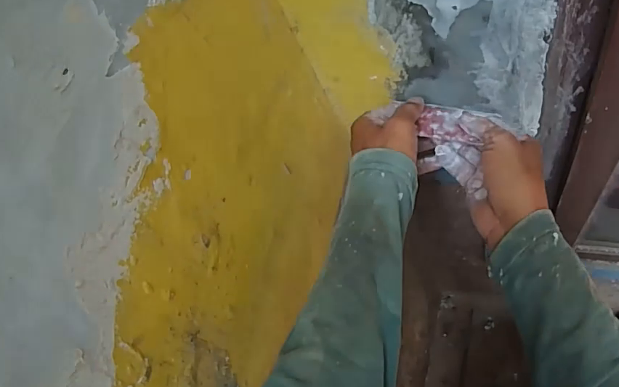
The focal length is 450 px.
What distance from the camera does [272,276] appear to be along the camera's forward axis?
411 mm

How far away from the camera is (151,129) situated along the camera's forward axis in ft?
0.852

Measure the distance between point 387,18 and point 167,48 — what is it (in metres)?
0.193

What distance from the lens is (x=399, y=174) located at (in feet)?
1.171

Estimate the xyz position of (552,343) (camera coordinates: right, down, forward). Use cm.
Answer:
(17.6, 11.3, 28.4)

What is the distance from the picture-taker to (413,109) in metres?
0.408

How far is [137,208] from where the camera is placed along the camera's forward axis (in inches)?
10.07

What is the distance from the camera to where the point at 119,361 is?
238mm

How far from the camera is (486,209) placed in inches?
13.66

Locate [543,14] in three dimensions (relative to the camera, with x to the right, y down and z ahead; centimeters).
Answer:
(17.5, -14.9, 30.3)

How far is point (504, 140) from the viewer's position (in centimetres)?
34.3

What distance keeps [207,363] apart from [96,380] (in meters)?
0.113

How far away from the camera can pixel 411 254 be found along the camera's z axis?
93.2 centimetres

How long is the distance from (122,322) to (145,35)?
0.163 metres

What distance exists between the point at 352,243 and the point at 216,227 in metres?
0.104

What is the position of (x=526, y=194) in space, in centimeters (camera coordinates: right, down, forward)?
(16.7, -0.1, 31.9)
